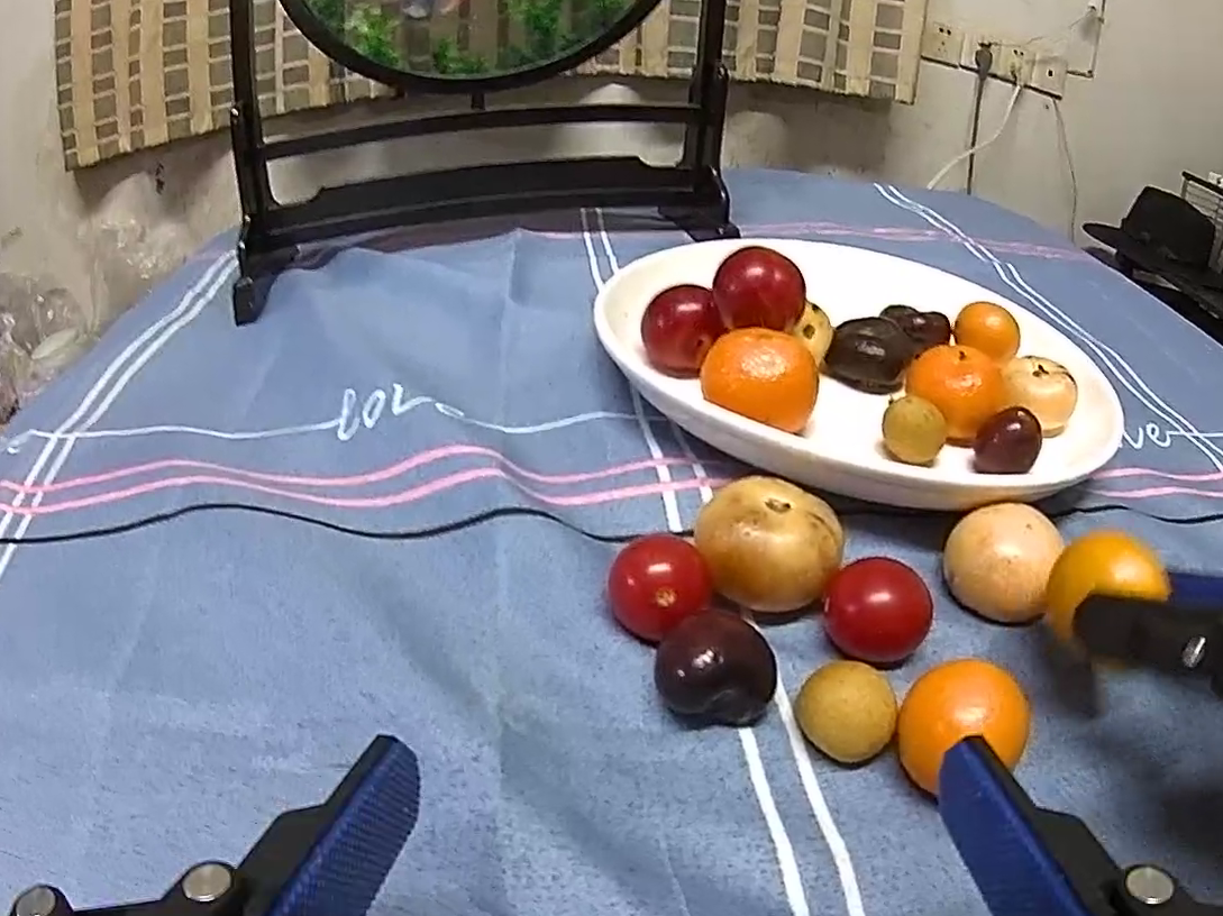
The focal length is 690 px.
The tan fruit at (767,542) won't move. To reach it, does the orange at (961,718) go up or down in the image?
Up

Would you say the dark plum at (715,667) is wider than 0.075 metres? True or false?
False

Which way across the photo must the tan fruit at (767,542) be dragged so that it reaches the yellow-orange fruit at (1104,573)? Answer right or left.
Right

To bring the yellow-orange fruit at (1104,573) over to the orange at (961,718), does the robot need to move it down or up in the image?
Down

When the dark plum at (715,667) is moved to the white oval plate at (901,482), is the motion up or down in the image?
Up

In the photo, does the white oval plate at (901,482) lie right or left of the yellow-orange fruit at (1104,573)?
Left

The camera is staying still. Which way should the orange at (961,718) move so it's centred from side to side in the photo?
Left

